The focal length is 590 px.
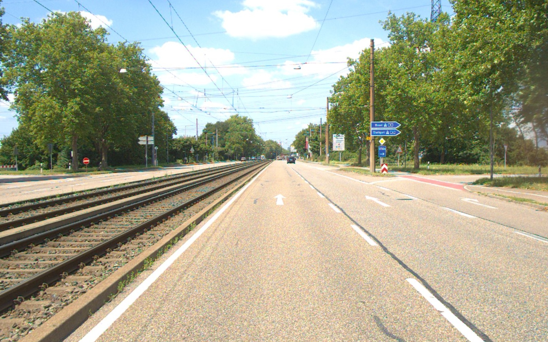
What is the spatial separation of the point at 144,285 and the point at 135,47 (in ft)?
245

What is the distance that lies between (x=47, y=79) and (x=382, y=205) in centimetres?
5589

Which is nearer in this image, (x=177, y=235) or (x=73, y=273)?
(x=73, y=273)

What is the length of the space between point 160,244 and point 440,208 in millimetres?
10843

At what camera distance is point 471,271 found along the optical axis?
26.5ft

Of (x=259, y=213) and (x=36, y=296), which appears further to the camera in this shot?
(x=259, y=213)

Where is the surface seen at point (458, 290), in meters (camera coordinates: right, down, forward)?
(2.14, 1.33, 6.83)

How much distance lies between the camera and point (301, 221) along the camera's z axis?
45.8ft

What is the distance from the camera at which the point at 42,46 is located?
67965mm

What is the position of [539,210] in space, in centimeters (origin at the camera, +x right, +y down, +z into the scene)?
(805, 115, 1773)

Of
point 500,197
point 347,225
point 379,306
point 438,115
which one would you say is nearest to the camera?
point 379,306

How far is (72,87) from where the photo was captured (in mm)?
62662

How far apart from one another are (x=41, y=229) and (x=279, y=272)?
664 cm

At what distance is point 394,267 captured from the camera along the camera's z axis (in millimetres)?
8235

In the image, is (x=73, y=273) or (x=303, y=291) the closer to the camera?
(x=303, y=291)

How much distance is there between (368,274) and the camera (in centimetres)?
772

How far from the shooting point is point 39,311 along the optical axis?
236 inches

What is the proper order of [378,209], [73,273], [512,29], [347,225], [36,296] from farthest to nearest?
1. [512,29]
2. [378,209]
3. [347,225]
4. [73,273]
5. [36,296]

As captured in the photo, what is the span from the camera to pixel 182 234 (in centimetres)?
1090

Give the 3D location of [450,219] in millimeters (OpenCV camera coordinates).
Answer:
(4446, 1162, 14791)

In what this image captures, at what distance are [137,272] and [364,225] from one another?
6931mm

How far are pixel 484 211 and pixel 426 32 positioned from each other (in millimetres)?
41749

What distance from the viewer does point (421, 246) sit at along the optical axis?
10.3 meters
